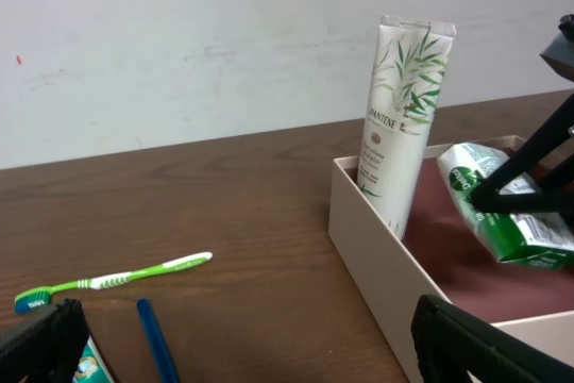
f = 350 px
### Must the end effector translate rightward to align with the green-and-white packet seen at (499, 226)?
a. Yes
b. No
a

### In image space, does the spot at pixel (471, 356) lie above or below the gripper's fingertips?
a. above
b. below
b

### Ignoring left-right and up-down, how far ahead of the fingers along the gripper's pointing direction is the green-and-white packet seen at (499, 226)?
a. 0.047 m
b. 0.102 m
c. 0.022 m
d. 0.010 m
b

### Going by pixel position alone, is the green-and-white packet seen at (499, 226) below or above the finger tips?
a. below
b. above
b

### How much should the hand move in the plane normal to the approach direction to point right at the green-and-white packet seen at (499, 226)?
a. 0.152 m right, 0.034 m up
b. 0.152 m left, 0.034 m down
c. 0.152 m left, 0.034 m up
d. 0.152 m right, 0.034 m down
d

